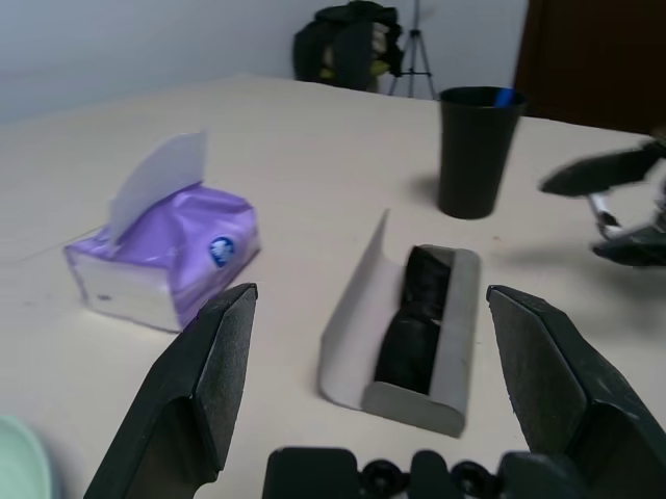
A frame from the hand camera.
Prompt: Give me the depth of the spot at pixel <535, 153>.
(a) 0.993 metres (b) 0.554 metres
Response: b

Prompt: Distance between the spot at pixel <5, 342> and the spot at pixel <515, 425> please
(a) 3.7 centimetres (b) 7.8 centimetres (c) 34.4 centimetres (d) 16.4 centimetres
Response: c

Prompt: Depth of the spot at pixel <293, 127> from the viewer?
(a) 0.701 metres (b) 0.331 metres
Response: a

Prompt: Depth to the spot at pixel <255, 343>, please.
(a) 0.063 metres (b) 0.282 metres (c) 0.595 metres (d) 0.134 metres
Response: b

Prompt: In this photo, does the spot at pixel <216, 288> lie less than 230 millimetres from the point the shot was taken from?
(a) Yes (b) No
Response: b

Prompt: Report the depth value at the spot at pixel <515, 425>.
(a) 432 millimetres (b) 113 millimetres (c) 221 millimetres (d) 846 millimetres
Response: c

